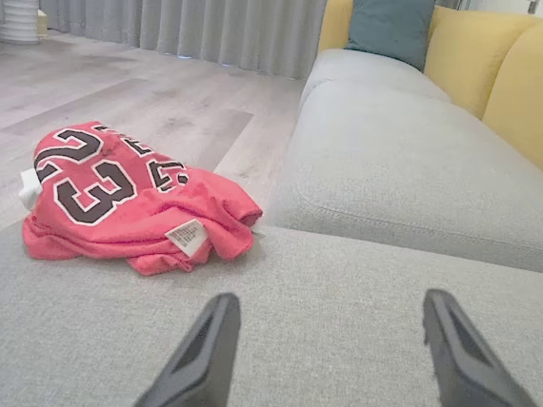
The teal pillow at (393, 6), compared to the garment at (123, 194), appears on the right side in the image.
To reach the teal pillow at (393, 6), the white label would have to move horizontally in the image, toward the right.
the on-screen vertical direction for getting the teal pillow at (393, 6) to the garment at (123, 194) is down
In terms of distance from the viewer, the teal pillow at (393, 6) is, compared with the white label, farther.
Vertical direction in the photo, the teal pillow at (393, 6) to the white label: down.
